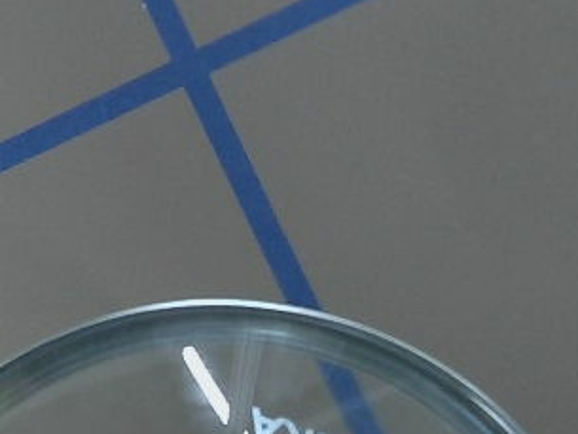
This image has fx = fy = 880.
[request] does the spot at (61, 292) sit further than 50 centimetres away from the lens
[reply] no
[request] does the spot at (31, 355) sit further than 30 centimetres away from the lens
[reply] no
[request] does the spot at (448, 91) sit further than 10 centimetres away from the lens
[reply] yes
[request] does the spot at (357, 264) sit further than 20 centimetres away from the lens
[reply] yes
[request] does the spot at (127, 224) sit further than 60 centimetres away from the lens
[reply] no
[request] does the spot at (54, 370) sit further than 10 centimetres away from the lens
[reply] yes
